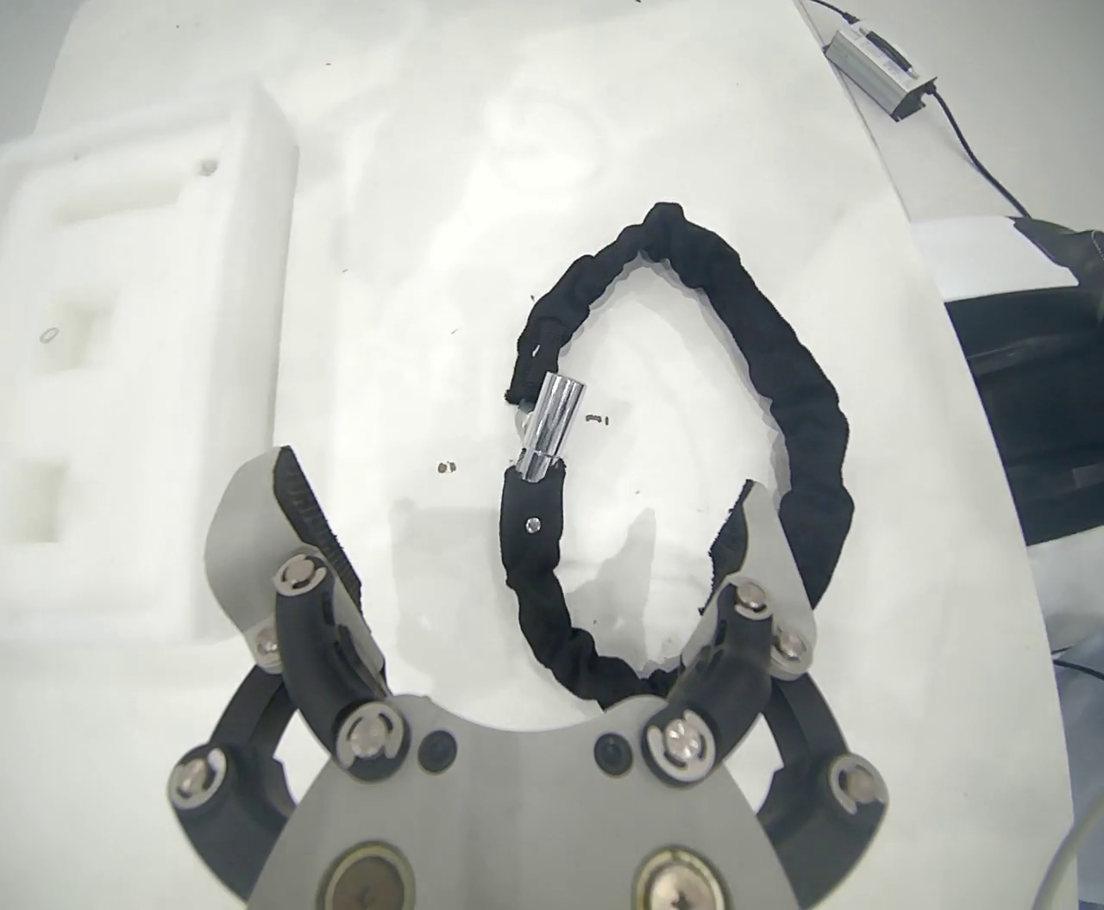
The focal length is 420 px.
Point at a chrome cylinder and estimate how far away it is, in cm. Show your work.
Pixel: (549, 421)
Opposite edges: (525, 479), (567, 377)
Apparent size = sqrt((567 - 525)**2 + (479 - 377)**2) = 110 px
True size ~ 4.8 cm
Depth = focal length * true size / apparent size = 420 * 4.8 / 110 = 18.3 cm
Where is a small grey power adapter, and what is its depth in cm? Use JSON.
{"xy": [856, 48], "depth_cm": 93.4}
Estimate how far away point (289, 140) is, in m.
0.246
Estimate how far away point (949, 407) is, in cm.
20.8
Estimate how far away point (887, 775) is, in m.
0.178
